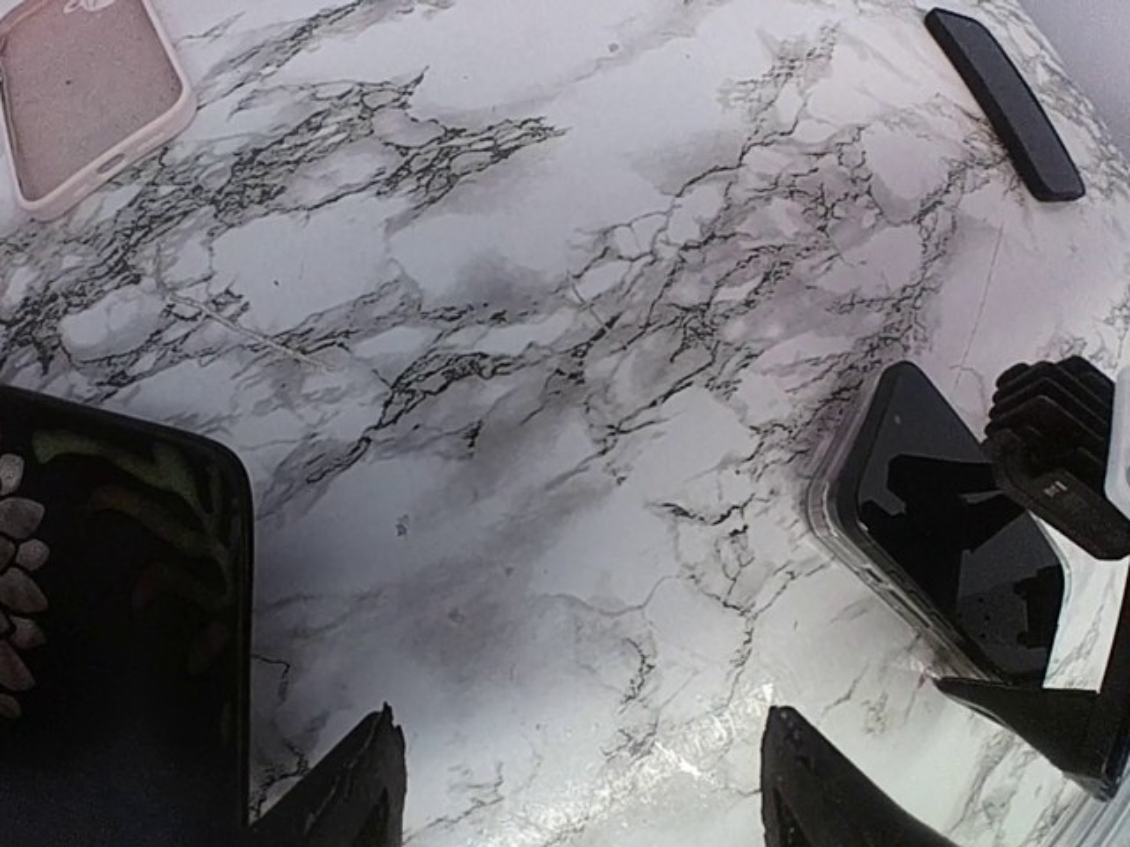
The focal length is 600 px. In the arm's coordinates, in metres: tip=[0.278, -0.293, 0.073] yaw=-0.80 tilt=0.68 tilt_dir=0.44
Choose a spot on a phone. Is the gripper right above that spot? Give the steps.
Phone: pixel (908, 507)
Going straight down, the gripper lands at: (523, 676)
Error right in the image: about 0.116 m
Error up in the image: about 0.043 m
Image right, in the arm's axes = (cos(yaw), sin(yaw)) = (cos(-0.80), sin(-0.80)) = (0.697, -0.717)
Image up, in the arm's axes = (-sin(yaw), cos(yaw)) = (0.717, 0.697)
Move = error right * image right + error up * image up = 0.116 * (0.697, -0.717) + 0.043 * (0.717, 0.697) = (0.112, -0.053) m
Target = tip + move = (0.278, -0.293) + (0.112, -0.053) = (0.390, -0.346) m
Length of the move = sqrt(0.112^2 + (-0.053)^2) = 0.124 m
Lined up (within 0.02 m)? 0.124 >= 0.02, so no
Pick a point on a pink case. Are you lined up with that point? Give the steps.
Pink case: pixel (96, 131)
Going straight down, the gripper lands at: (523, 676)
Error right in the image: about -0.165 m
Error up in the image: about 0.179 m
Image right, in the arm's axes = (cos(yaw), sin(yaw)) = (cos(-0.80), sin(-0.80)) = (0.697, -0.717)
Image up, in the arm's axes = (-sin(yaw), cos(yaw)) = (0.717, 0.697)
Move = error right * image right + error up * image up = -0.165 * (0.697, -0.717) + 0.179 * (0.717, 0.697) = (0.013, 0.243) m
Target = tip + move = (0.278, -0.293) + (0.013, 0.243) = (0.291, -0.050) m
Length of the move = sqrt(0.013^2 + 0.243^2) = 0.243 m
Lined up (within 0.02 m)? 0.243 >= 0.02, so no
